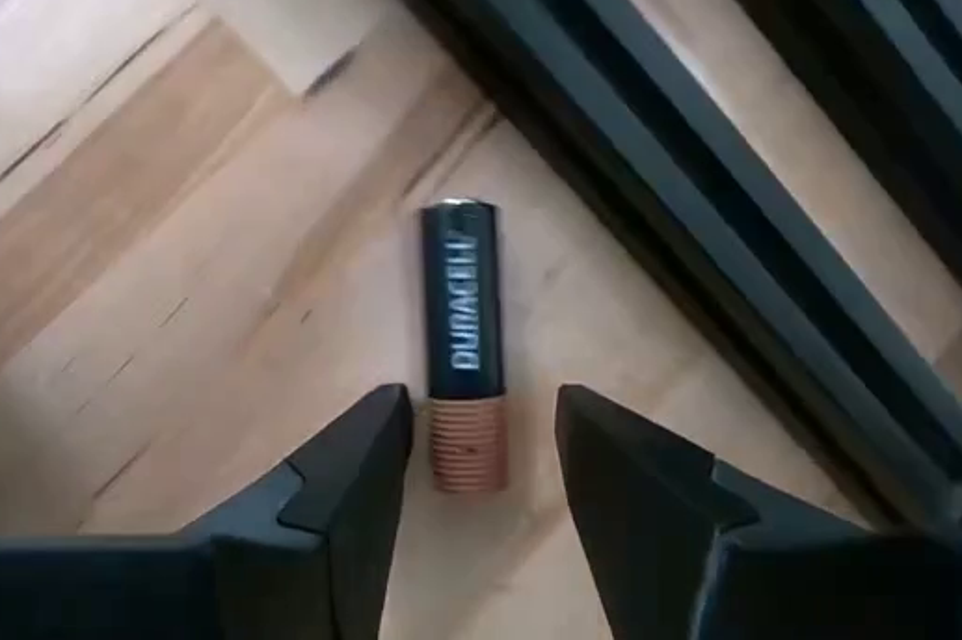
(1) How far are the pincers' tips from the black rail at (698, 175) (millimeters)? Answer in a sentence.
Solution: The distance from the fingertips to the black rail at (698, 175) is 54 mm.
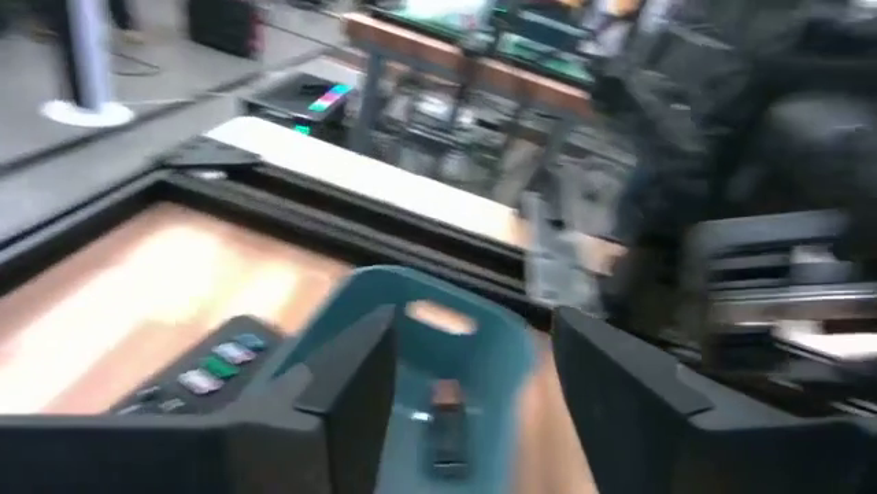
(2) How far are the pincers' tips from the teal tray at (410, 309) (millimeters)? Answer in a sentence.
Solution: The distance from the fingertips to the teal tray at (410, 309) is 136 mm.
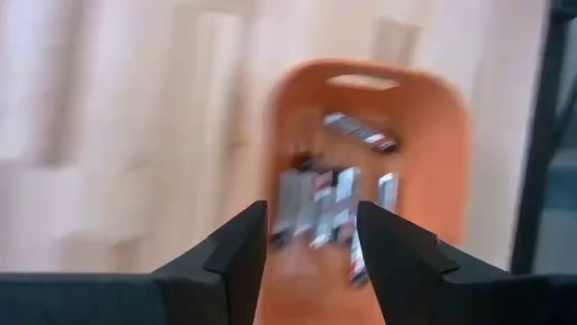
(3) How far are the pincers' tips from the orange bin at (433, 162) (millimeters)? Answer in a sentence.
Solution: The distance from the fingertips to the orange bin at (433, 162) is 104 mm.
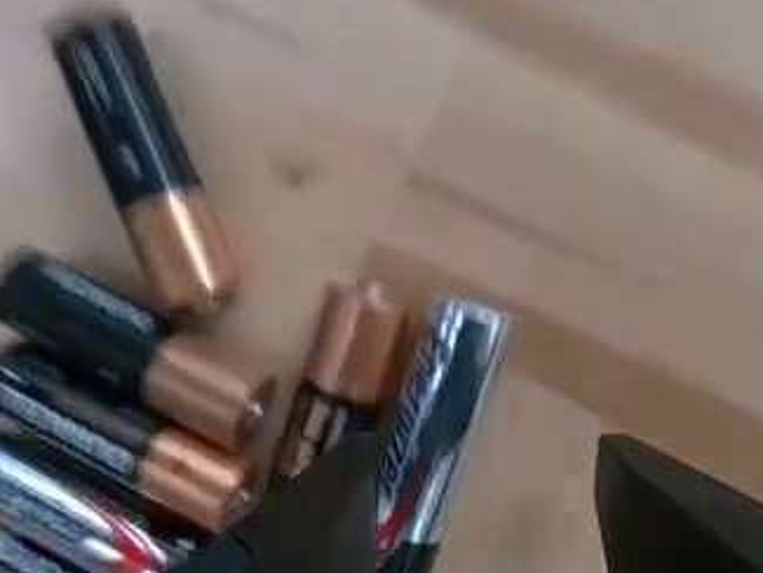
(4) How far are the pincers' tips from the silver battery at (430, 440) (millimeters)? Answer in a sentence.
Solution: The distance from the fingertips to the silver battery at (430, 440) is 13 mm.
